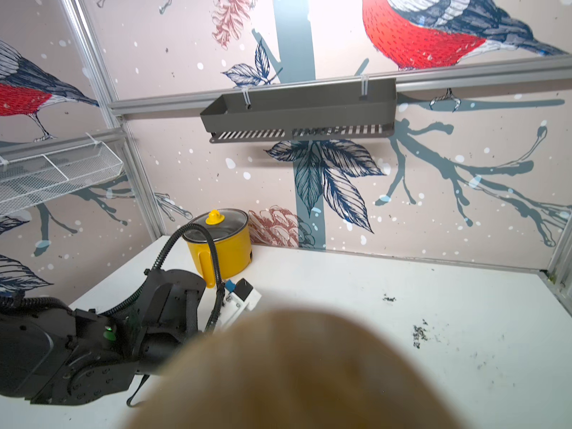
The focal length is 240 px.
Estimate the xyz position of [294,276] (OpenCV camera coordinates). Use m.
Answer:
(0.023, 0.150, 0.634)

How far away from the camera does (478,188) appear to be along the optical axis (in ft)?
1.794

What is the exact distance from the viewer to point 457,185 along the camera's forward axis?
0.560m

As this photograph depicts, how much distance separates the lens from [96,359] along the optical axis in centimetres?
25.9

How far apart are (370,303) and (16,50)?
971 mm

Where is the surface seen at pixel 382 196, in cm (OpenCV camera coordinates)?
(26.1, -4.7, 63.3)

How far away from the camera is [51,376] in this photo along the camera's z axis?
0.236 meters

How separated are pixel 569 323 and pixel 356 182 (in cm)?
48.9

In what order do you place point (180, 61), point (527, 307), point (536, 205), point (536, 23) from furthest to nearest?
point (180, 61) > point (536, 205) > point (527, 307) > point (536, 23)

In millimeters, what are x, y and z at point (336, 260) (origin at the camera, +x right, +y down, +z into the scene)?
(142, 120, 666)

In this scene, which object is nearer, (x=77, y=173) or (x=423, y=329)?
(x=423, y=329)

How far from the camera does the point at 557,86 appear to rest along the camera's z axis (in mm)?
427

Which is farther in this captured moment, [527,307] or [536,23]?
[527,307]

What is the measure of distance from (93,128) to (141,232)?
342 mm

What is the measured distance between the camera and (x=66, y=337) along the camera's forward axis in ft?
0.804

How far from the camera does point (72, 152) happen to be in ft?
2.188

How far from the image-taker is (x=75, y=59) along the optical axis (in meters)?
0.683

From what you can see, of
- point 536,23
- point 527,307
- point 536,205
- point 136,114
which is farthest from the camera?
point 136,114

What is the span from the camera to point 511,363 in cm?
38.8

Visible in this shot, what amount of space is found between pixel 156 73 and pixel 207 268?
0.529 meters

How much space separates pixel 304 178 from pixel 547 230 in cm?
59.5

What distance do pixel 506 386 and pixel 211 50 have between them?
2.869 feet
